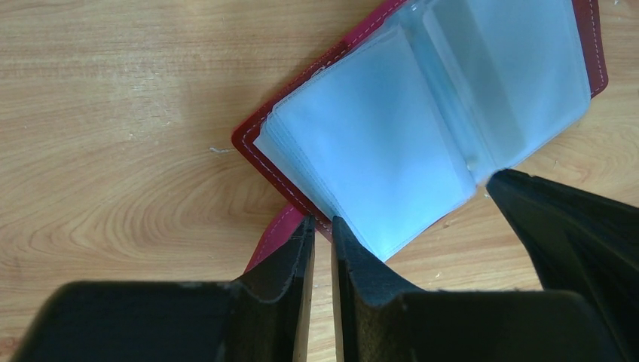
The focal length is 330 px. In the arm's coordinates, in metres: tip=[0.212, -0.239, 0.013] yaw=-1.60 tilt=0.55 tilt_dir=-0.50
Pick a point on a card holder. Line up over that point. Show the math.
Card holder: pixel (298, 130)
Spot straight below the gripper: (318, 215)
Gap right in the image ≈ -0.010 m
Gap up in the image ≈ 0.044 m
Image right, in the arm's axes = (cos(yaw), sin(yaw)) = (cos(-1.60), sin(-1.60)) = (-0.029, -1.000)
Image up, in the arm's axes = (-sin(yaw), cos(yaw)) = (1.000, -0.029)
Move = gap right × image right + gap up × image up = -0.010 × (-0.029, -1.000) + 0.044 × (1.000, -0.029) = (0.044, 0.009) m
New position = tip + move = (0.212, -0.239) + (0.044, 0.009) = (0.256, -0.230) m
Length of the move = √(0.044² + 0.009²) = 0.045 m
Already lined up (within 0.02 m)? 0.045 ≥ 0.02, so no
